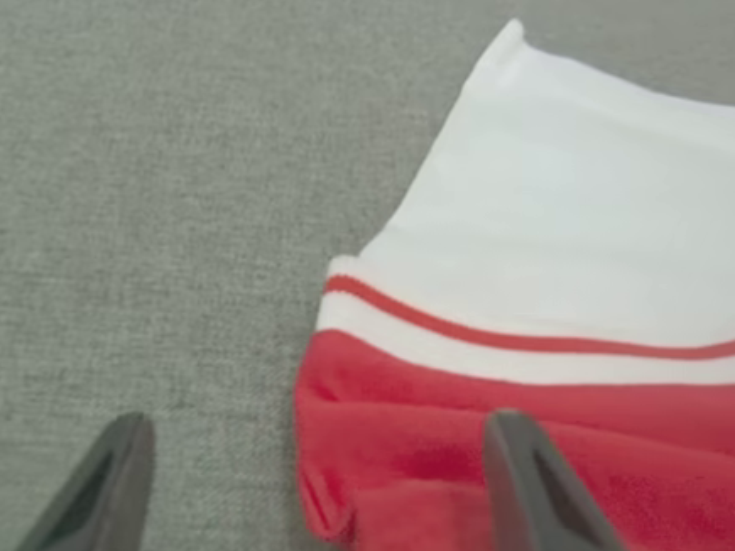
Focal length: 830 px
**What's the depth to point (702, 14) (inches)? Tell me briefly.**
The estimated depth of point (702, 14) from the camera is 12.5 in.

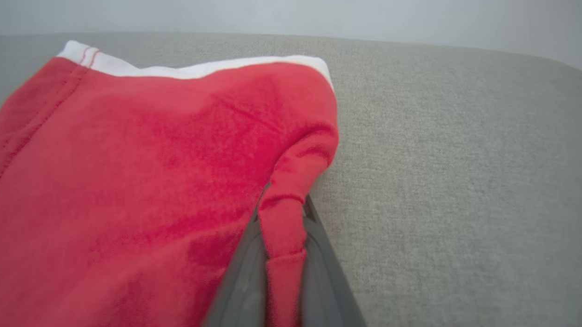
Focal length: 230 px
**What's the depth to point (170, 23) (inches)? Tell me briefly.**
The estimated depth of point (170, 23) from the camera is 15.7 in.

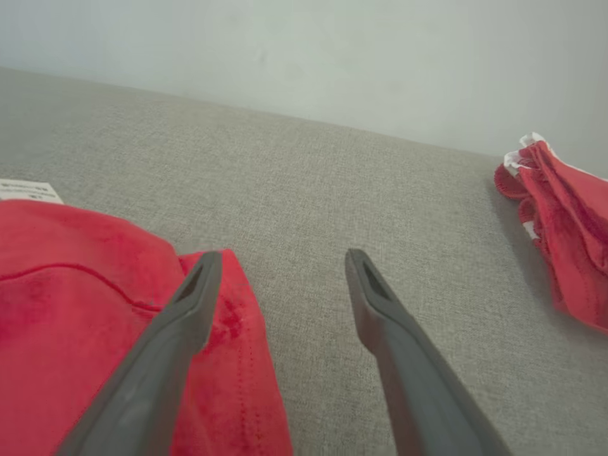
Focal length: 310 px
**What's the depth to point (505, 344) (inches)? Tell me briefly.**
The estimated depth of point (505, 344) from the camera is 6.2 in.

